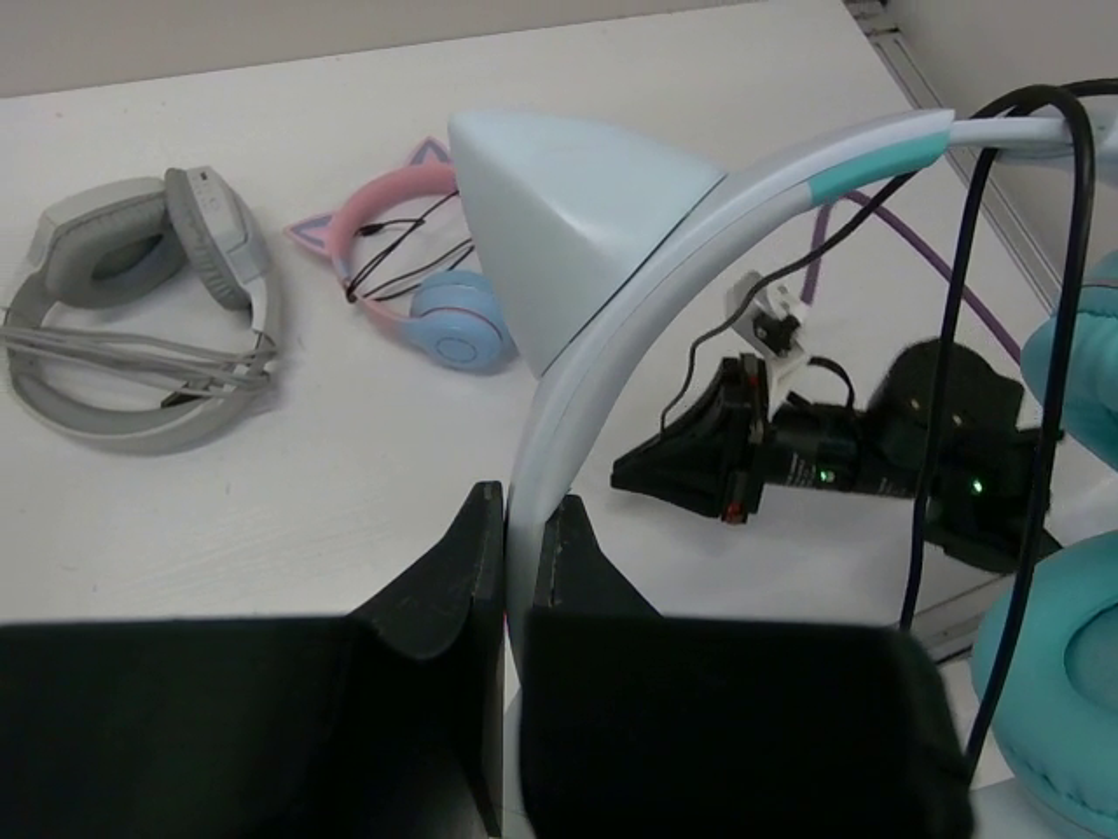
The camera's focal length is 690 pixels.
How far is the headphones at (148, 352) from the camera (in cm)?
51.0
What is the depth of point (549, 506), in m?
0.123
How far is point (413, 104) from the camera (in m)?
0.684
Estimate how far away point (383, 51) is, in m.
0.704
